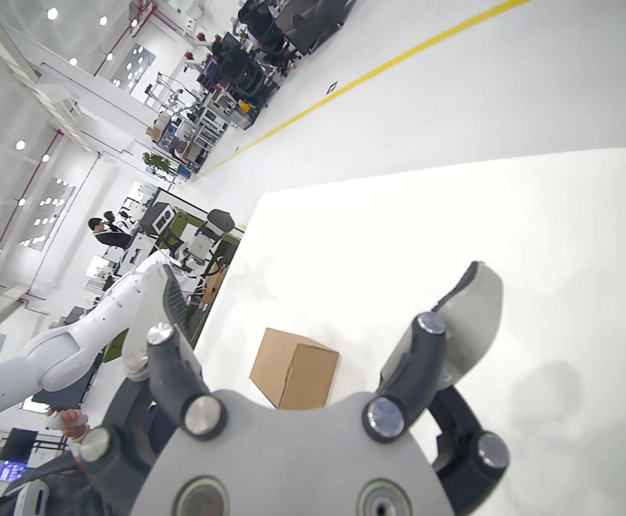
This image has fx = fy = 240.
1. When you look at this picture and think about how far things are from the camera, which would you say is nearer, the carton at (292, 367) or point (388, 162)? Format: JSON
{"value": "carton at (292, 367)"}
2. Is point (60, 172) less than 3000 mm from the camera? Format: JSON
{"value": false}
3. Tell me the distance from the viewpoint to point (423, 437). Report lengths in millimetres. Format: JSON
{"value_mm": 241}
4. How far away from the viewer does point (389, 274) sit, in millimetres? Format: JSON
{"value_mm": 343}
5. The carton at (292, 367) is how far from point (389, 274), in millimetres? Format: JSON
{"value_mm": 181}
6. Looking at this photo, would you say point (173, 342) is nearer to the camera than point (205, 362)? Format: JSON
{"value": true}
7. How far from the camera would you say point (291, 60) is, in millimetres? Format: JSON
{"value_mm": 3316}
